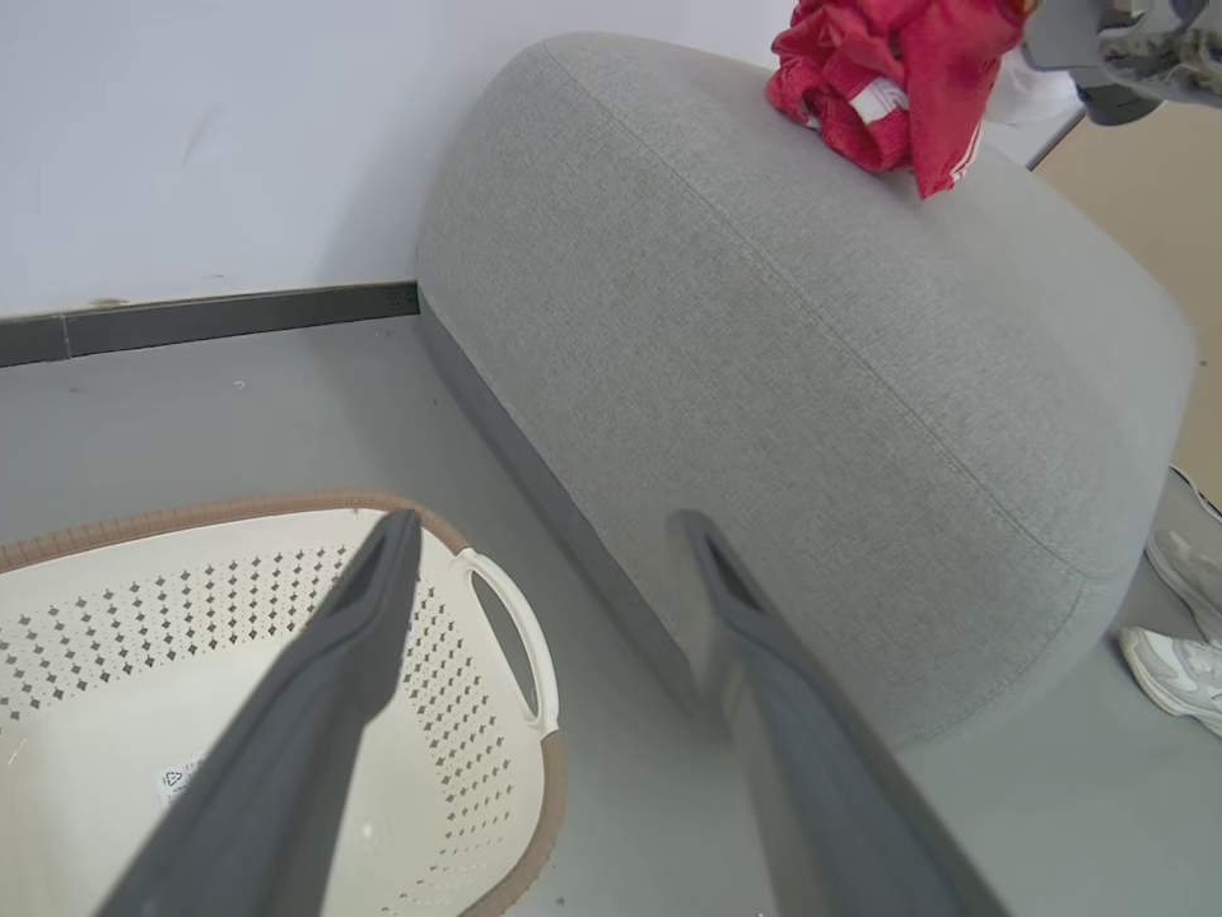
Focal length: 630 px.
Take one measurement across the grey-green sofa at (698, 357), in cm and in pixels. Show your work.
Physical size ≈ 53.5 cm
Edges: (418, 254), (1149, 523)
Size in pixels = √((1149 − 418)² + (523 − 254)²) = 779 px
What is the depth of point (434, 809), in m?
0.39
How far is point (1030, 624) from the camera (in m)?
0.31
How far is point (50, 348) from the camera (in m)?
0.48
